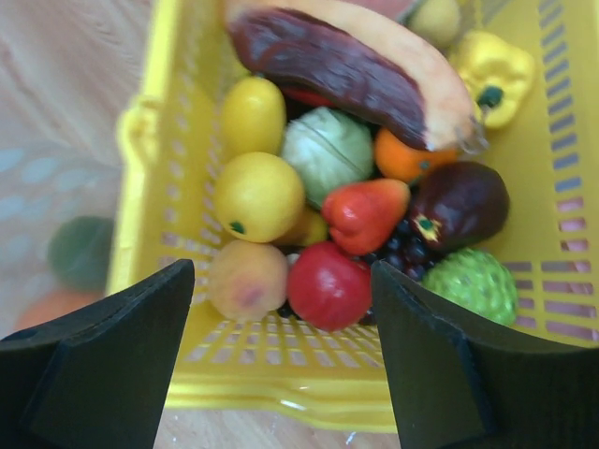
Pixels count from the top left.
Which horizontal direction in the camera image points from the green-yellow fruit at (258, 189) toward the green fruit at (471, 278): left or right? right
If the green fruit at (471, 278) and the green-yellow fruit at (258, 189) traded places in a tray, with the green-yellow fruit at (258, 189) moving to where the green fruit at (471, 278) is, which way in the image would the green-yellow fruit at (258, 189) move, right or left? right
